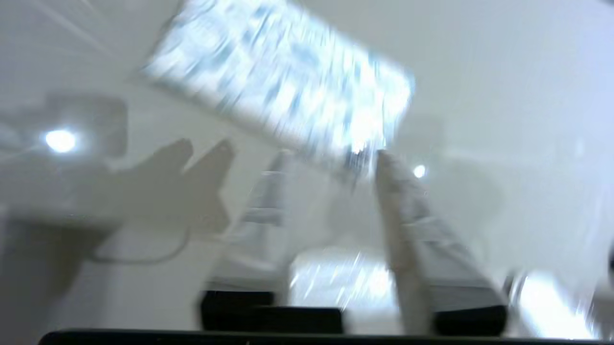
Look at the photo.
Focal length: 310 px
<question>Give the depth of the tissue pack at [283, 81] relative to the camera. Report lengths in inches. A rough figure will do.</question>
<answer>That's 14 inches.</answer>
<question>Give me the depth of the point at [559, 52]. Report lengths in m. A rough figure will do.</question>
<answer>Close to 0.48 meters.</answer>
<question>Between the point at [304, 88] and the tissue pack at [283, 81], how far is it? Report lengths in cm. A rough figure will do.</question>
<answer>It comes to 3 centimeters.</answer>
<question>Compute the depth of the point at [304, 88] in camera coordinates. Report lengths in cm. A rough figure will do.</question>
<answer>Depth: 37 centimeters.</answer>
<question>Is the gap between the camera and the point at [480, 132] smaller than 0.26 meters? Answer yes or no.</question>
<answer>No</answer>
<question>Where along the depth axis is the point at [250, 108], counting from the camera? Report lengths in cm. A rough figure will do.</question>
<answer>It's 36 centimeters away.</answer>
